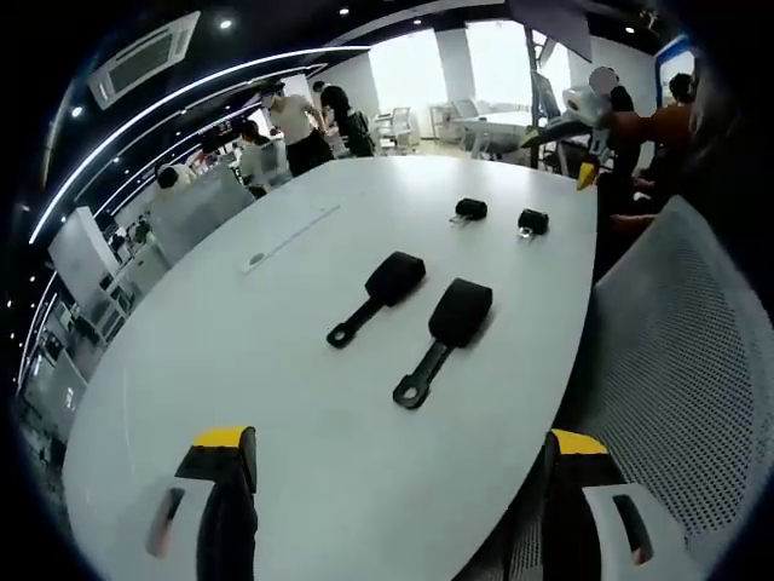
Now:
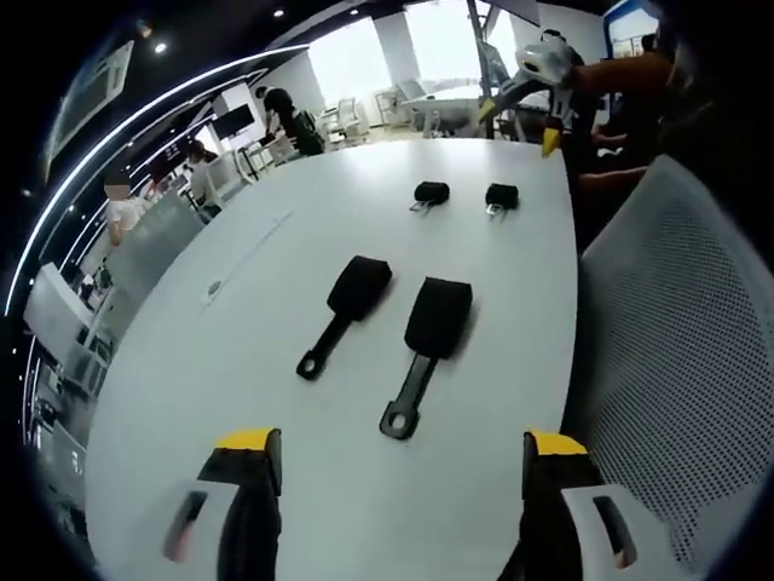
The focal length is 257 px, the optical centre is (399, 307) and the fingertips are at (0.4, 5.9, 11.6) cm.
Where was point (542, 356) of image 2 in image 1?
[546, 358]
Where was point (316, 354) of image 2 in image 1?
[347, 326]
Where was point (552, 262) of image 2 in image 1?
[568, 283]
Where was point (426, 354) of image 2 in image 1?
[444, 341]
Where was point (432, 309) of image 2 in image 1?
[456, 305]
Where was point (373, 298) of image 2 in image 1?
[405, 289]
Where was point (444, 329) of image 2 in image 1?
[464, 323]
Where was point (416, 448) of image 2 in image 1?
[424, 418]
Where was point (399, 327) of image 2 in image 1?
[425, 315]
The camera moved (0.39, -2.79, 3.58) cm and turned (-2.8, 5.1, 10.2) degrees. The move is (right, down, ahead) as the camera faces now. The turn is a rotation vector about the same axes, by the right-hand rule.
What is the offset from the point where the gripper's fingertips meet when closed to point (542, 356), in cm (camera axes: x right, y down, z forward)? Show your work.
Same point in image 1: (546, 358)
Lens distortion: large, but it mostly cancels out here
Without the rotation = (546, 358) rotated by (2.8, -5.1, -10.2) degrees = (522, 320)
Shift in y = 320 - 356 = -36 px
Pixels from centre = 320 - 307 = 13 px
Depth = (focal length * move down - pixels from centre * move ahead) / shift = (257 * (-2.79) - 13 * 3.58) / (-36) = (-717.03 - 46.54) / (-36) = -763.57 / (-36) = 21.2 cm
Right of the camera: about 13.5 cm
Down from the camera: about 4.6 cm
From the fingertips = (right, down, depth) - fingertips = (13.5, 4.6, 21.2) - (0.4, 5.9, 11.6) = (13.1, -1.3, 9.6) cm
Between the fingers? no
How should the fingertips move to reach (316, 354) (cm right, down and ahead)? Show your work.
Same point in image 1: (347, 326)
Lens distortion: small
Without the rotation = (347, 326) rotated by (2.8, -5.1, -10.2) degrees = (326, 325)
Shift in y = 325 - 354 = -29 px
Pixels from centre = 325 - 307 = 18 px
Depth = (focal length * move down - pixels from centre * move ahead) / shift = (257 * (-2.79) - 18 * 3.58) / (-29) = (-717.03 - 64.44) / (-29) = -781.47 / (-29) = 26.9 cm
Right of the camera: about -9.1 cm
Down from the camera: about 5.1 cm
From the fingertips = (right, down, depth) - fingertips = (-9.1, 5.1, 26.9) - (0.4, 5.9, 11.6) = (-9.5, -0.8, 15.3) cm
Between the fingers? no
